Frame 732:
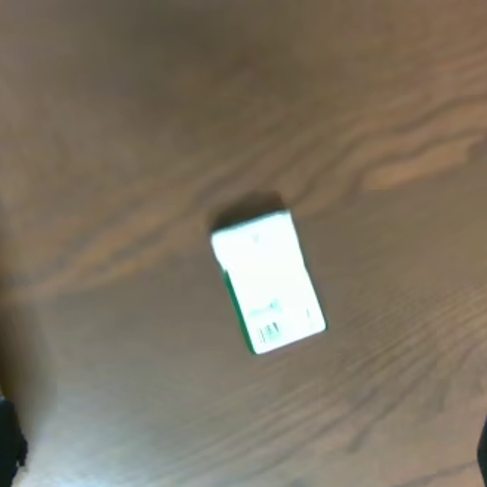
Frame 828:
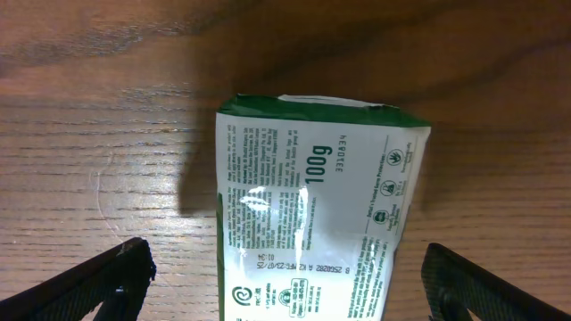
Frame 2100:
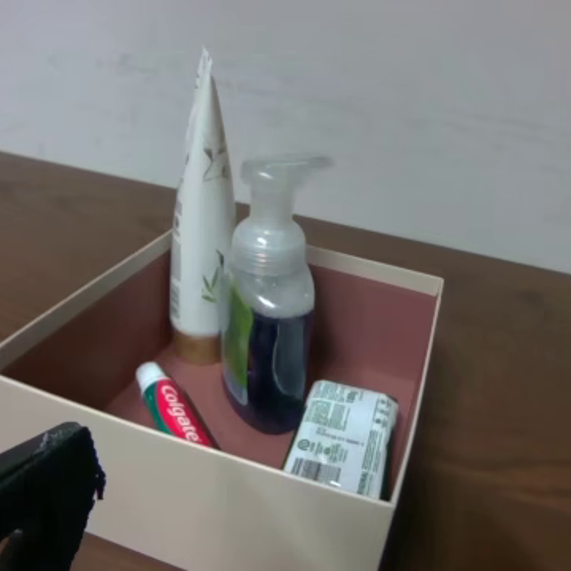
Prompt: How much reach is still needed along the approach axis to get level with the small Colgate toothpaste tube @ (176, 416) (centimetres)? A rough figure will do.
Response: 16

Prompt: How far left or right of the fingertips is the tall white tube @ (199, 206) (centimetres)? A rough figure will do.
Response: left: 8

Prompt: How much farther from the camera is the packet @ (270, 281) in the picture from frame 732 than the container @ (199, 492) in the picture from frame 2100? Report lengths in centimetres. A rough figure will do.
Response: 12

